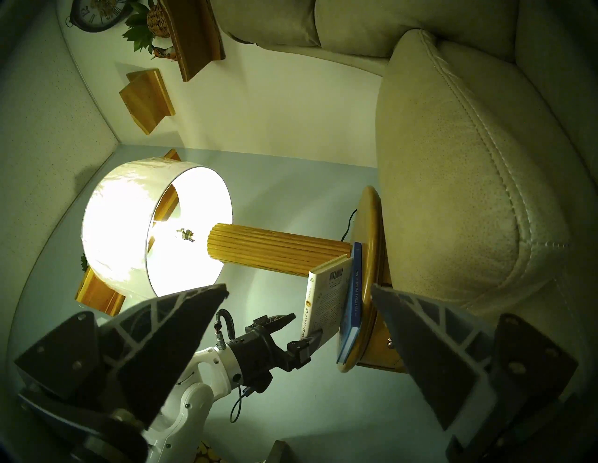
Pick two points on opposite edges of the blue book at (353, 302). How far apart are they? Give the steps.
Actual span ≈ 22.5 cm
Edge pixels: (344, 362), (361, 251)
Span in pixels = √((361 − 344)² + (362 − 251)²) = 112 px
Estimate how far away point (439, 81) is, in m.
0.176
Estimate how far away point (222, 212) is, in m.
0.893
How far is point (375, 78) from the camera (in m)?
0.934
